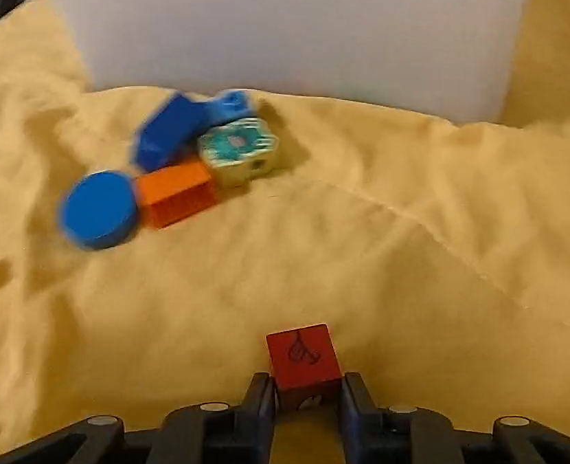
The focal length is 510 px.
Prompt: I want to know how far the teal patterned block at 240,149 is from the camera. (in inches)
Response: About 8.4in.

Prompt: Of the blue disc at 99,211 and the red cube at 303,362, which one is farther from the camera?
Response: The blue disc.

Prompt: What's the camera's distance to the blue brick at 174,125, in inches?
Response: About 8.4in.

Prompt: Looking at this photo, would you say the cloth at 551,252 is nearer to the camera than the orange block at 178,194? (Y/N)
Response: Y.

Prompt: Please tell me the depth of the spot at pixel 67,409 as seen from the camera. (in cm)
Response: About 16.0cm.

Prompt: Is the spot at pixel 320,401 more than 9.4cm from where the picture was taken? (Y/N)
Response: Y.

